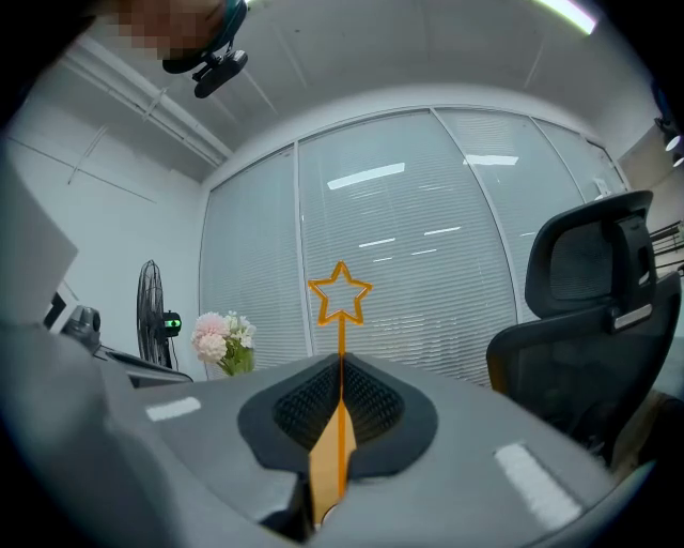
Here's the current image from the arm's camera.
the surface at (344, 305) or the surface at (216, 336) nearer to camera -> the surface at (216, 336)
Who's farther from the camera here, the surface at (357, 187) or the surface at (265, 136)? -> the surface at (265, 136)
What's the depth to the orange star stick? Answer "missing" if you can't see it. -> 0.820m
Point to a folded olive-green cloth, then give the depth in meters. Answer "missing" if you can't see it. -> missing
